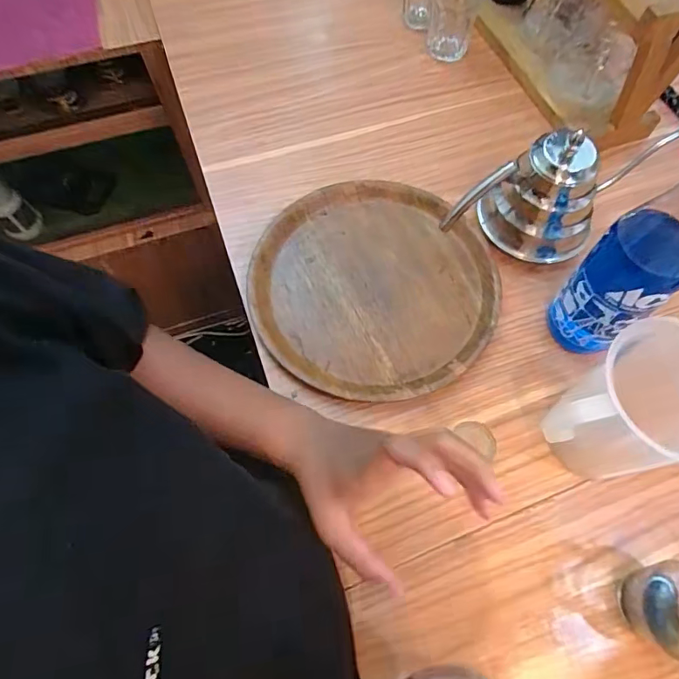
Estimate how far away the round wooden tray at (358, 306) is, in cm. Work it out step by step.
Endpoints: (246, 292), (501, 292)
True span ~ 31.0 cm
Span in pixels = 501 - 246 = 255 px
Focal length ~ 490 px
Depth = focal length * true span / span in pixels = 490 * 31.0 / 255 = 59.6 cm
